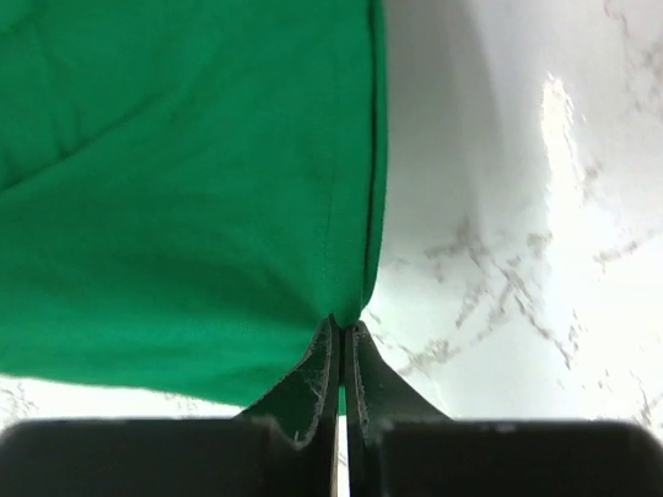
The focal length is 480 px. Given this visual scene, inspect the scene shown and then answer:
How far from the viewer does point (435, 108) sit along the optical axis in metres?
0.184

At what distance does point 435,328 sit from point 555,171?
8.9 cm

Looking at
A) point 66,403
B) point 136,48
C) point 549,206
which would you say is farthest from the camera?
point 66,403

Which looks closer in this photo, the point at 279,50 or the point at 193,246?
the point at 279,50

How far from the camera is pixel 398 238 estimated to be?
0.211 m

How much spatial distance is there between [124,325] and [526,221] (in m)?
0.194

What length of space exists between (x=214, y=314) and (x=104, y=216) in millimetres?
76

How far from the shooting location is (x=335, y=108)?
0.625ft

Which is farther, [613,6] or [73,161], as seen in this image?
[73,161]

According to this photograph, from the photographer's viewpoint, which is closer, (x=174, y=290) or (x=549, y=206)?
(x=549, y=206)

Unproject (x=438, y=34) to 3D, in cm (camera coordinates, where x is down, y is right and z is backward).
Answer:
(-7.7, 3.9, -17.3)

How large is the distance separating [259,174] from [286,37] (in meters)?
0.056

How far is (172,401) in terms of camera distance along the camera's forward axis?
0.309m

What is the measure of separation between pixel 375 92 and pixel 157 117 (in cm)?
10.0

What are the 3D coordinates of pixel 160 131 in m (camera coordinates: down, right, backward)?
(-0.052, -0.077, -0.220)

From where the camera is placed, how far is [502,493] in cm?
3.0

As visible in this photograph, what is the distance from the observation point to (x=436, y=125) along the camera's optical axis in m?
0.187

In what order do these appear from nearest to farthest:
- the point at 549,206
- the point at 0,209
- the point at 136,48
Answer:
1. the point at 549,206
2. the point at 136,48
3. the point at 0,209

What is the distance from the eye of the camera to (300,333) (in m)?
0.209

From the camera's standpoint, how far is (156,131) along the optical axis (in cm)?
22.1

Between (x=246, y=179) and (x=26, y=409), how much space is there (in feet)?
0.955

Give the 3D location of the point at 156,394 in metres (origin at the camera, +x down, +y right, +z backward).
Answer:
(0.095, -0.113, -0.311)

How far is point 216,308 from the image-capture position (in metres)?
0.223
